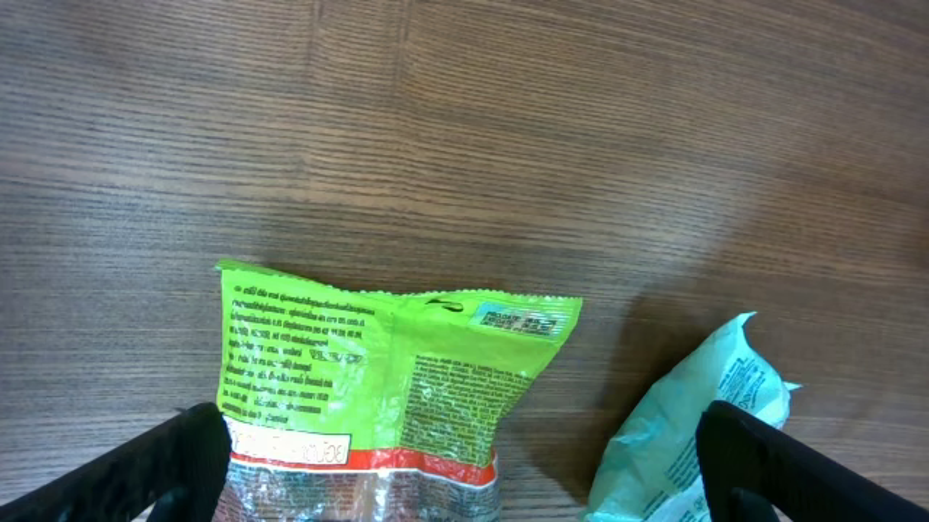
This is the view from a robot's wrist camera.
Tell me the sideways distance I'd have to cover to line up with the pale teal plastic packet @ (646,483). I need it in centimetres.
8.3 to the right
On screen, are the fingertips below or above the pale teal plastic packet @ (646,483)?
Above.
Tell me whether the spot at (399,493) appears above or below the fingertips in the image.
Below.
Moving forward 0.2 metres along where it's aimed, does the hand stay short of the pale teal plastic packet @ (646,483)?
Nope.
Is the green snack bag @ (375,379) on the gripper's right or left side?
left
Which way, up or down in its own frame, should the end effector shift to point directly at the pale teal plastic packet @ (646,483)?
down
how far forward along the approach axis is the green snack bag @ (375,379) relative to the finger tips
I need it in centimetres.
7.1
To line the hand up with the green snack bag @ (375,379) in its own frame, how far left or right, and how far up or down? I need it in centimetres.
3.4 to the left, 4.7 down
